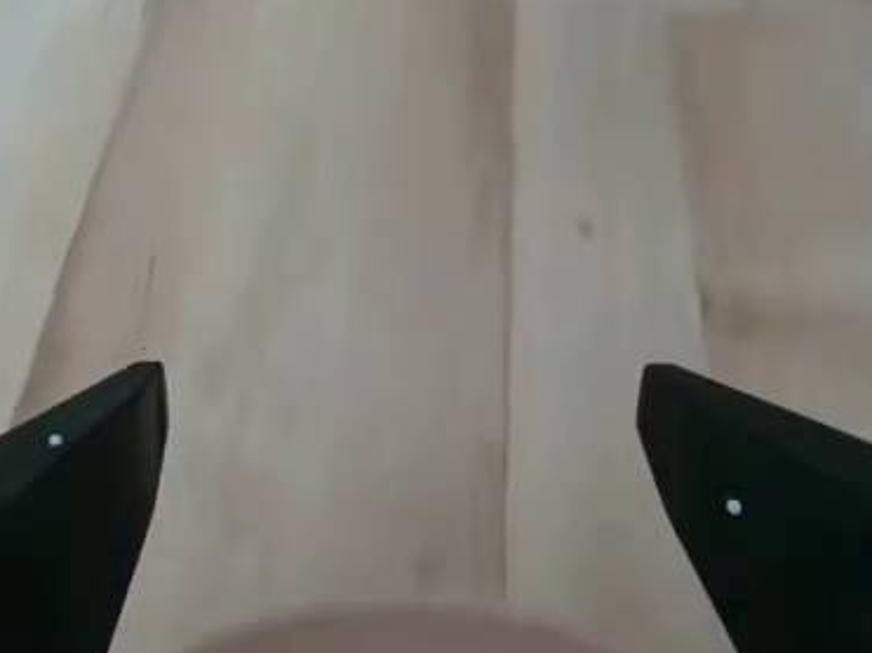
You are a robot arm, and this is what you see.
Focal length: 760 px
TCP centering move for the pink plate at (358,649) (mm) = left: 6, then down: 77
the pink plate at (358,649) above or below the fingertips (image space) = below
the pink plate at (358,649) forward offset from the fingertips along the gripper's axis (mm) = 30
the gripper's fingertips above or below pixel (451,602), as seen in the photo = above
